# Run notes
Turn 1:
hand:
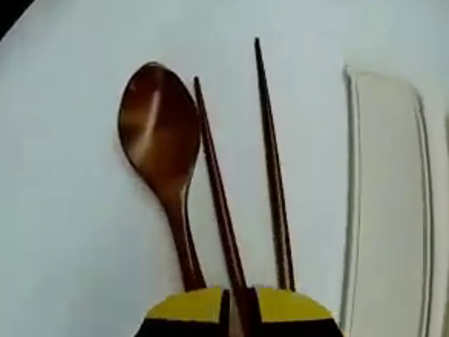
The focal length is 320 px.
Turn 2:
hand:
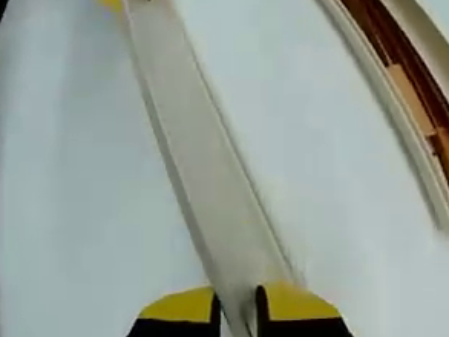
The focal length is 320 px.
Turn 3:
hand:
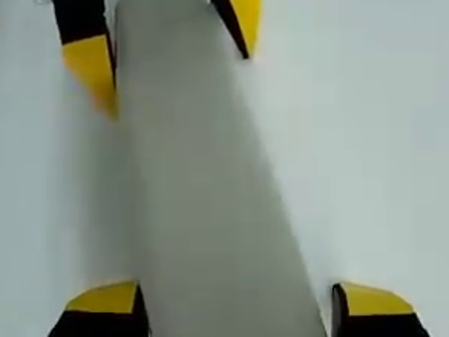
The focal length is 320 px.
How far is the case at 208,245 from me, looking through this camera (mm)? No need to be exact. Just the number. 107
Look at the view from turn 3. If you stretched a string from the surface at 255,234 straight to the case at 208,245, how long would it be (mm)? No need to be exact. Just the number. 16
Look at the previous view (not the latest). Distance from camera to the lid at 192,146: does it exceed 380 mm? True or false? false
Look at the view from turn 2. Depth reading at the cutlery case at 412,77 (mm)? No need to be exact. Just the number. 155
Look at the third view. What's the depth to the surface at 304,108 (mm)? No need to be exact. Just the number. 160
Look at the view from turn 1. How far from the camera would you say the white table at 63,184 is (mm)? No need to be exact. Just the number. 148
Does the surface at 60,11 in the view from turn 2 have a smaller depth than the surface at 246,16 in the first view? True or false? false
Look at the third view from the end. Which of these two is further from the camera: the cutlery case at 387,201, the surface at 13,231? cutlery case at 387,201
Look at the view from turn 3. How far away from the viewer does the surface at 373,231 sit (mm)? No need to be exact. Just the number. 132
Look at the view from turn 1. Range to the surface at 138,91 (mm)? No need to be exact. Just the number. 154
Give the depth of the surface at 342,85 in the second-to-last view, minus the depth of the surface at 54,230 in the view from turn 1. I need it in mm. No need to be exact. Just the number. 32
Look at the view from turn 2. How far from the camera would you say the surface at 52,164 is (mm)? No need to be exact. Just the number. 201
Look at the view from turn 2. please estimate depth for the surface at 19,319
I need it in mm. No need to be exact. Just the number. 172
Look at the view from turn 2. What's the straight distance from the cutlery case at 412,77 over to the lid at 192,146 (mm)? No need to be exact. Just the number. 128
